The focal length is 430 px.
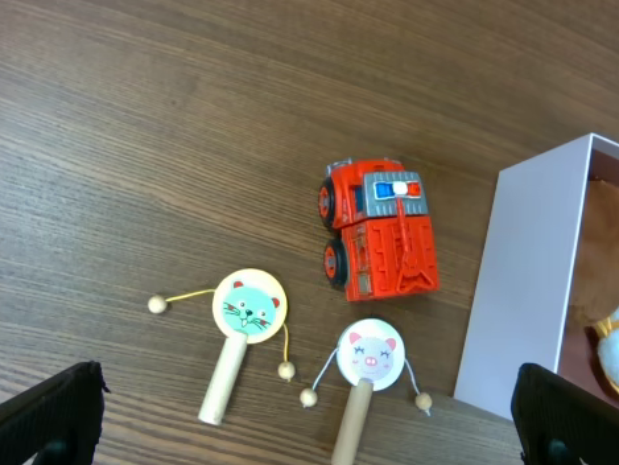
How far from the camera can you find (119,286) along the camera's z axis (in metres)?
0.281

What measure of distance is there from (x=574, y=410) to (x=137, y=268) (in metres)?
0.265

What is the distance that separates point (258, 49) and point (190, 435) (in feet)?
0.921

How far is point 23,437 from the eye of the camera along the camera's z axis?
0.228 ft

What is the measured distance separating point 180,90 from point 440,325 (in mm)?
262

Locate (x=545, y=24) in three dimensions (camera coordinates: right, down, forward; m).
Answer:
(0.225, -0.198, 0.404)

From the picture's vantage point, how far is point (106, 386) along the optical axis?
0.885ft

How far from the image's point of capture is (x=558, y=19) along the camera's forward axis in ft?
1.342

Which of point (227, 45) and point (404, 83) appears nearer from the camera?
point (227, 45)

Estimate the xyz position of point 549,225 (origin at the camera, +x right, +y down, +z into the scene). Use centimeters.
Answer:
(15.6, -0.5, 27.6)

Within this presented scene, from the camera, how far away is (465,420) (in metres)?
0.322

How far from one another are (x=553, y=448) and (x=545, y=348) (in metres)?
0.185

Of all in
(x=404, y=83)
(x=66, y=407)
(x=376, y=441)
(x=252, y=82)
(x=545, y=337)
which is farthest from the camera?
(x=404, y=83)

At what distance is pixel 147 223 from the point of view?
291 millimetres

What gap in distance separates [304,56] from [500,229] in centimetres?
20.4

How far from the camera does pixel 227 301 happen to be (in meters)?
0.285

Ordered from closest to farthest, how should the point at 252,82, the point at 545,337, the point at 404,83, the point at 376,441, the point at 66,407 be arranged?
the point at 66,407 → the point at 545,337 → the point at 376,441 → the point at 252,82 → the point at 404,83

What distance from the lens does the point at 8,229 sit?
10.66 inches

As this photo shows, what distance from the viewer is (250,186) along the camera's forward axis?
31.2 cm

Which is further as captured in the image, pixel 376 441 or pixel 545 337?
pixel 376 441

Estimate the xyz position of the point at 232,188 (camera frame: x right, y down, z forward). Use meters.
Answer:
(-0.055, -0.032, 0.309)

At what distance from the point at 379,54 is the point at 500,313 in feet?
0.738

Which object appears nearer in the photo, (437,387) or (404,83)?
(437,387)
